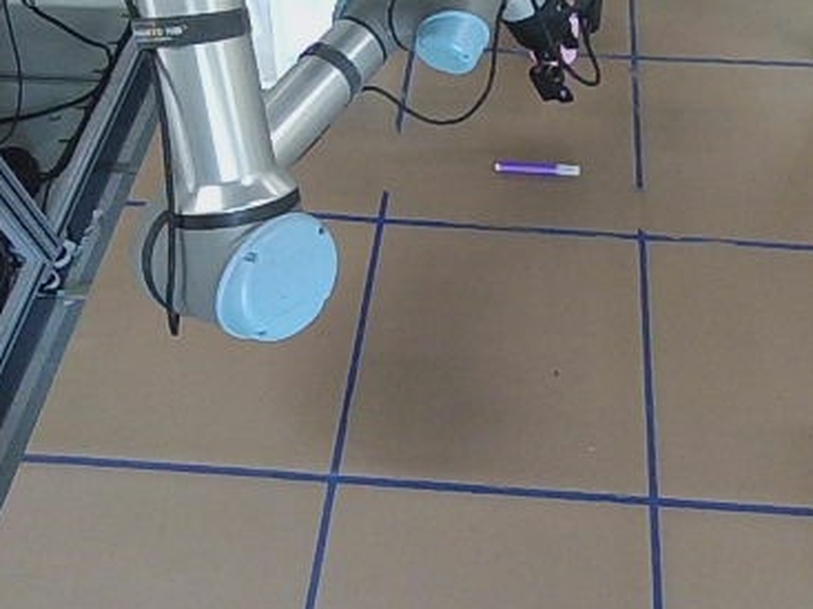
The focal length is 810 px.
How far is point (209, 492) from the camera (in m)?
1.012
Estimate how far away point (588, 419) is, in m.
1.070
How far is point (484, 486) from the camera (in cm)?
102.0
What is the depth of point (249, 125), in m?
0.682
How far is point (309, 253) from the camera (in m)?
0.722
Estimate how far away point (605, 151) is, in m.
1.339
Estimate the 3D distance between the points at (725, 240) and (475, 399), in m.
0.461
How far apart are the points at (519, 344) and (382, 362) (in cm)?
19.1
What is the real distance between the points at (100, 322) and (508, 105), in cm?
72.5
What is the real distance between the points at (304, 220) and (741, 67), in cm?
100.7
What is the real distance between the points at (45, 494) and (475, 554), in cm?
54.0
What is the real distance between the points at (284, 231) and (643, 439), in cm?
58.3
